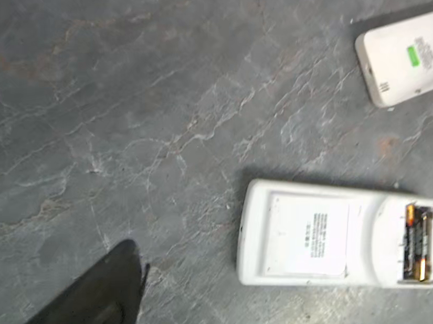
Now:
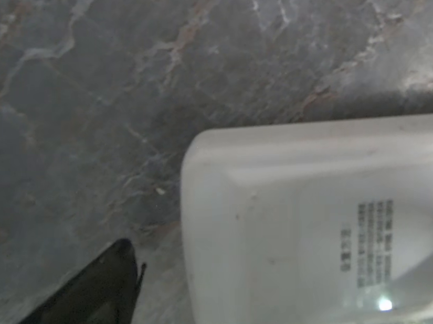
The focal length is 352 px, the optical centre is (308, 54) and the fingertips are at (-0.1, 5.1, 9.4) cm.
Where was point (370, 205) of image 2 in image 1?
[318, 215]
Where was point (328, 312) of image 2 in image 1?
[297, 268]
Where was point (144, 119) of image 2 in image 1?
[230, 171]
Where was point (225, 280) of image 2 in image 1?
[258, 241]
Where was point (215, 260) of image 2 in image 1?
[256, 230]
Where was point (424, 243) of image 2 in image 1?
[338, 239]
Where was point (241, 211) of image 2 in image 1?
[271, 206]
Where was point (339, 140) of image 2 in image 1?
[309, 185]
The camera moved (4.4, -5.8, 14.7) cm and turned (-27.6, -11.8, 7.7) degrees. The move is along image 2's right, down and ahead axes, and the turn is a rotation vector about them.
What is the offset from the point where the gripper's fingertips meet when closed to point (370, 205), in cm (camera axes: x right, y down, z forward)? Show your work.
Same point in image 1: (318, 215)
Lens distortion: small, but non-square pixels can throw off triangulation
Depth by eye ≈ 8.8 cm
Right of the camera ≈ 1.6 cm
Down from the camera ≈ 3.5 cm
Offset = (right, down, depth) - fingertips = (1.6, 3.5, 8.8) - (-0.1, 5.1, 9.4) = (1.7, -1.6, -0.6) cm
Would closing now pinch that exact spot? maybe
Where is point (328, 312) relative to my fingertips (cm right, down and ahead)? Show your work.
Same point in image 1: (297, 268)
Lens distortion: small
Corrected for the turn = (297, 268) rotated by (27.6, 11.8, -7.7) degrees = (382, 74)
Disparity in y = 74 - 312 = -238 px
Pixels from centre = 74 - 54 = 20 px
Depth = (focal length × move down - pixels from centre × move ahead) / disparity = (352 × (-5.8) - 20 × 14.7) / (-238) = (-2041.6 - 294) / (-238) = -2335.6 / (-238) = 9.8 cm
Right of the camera ≈ 0.5 cm
Down from the camera ≈ 6.7 cm
Offset = (right, down, depth) - fingertips = (0.5, 6.7, 9.8) - (-0.1, 5.1, 9.4) = (0.6, 1.6, 0.4) cm
Would closing now pinch that exact spot? maybe
